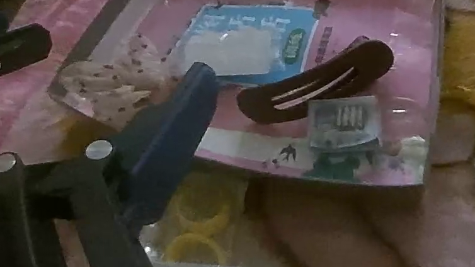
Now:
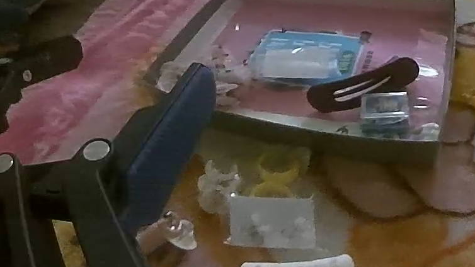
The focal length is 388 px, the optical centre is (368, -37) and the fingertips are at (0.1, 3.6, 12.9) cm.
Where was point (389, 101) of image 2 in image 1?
[349, 110]
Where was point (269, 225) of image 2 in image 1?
out of view
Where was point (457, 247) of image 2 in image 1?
out of view
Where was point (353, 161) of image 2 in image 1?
[306, 198]
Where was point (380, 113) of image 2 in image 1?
[336, 131]
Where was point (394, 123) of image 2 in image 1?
[358, 144]
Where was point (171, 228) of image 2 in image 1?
out of view
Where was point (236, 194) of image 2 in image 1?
[150, 249]
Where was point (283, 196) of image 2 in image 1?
[206, 258]
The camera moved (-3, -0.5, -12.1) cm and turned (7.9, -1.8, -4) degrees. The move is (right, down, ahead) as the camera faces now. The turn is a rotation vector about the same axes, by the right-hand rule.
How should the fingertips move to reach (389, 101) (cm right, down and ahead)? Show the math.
Same point in image 1: (349, 110)
Lens distortion: small
Without the rotation = (349, 110) rotated by (-7.9, 1.8, 4) degrees = (348, 173)
Shift in y = 173 - 101 = 72 px
Pixels from centre = 173 - (-37) = 210 px
Depth = (focal length * move down - pixels from centre * move ahead) / shift = (388 * (-0.5) - 210 * (-12.1)) / 72 = (-194 - (-2541)) / 72 = 2347 / 72 = 32.6 cm
Right of the camera: about 1.8 cm
Down from the camera: about 12.2 cm
From the fingertips = (right, down, depth) - fingertips = (1.8, 12.2, 32.6) - (0.1, 3.6, 12.9) = (1.7, 8.6, 19.7) cm
Would closing now pinch that exact spot? no
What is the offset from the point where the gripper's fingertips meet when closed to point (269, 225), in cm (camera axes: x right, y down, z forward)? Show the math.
Same point in image 1: out of view, so can't triangulate
Depth: about 22.6 cm
Right of the camera: about -7.1 cm
Down from the camera: about 19.0 cm
From the fingertips = (right, down, depth) - fingertips = (-7.1, 19.0, 22.6) - (0.1, 3.6, 12.9) = (-7.2, 15.4, 9.7) cm
Would closing now pinch that exact spot? no
